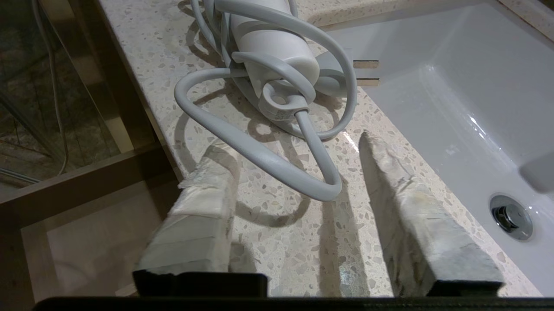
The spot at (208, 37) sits 15.6 centimeters from the camera.
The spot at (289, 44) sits 12.9 centimeters from the camera.
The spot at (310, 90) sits 13.0 centimeters from the camera.
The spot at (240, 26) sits 14.1 centimeters from the camera.
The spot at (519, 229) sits 34.1 centimeters from the camera.
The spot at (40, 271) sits 59.5 centimeters from the camera.
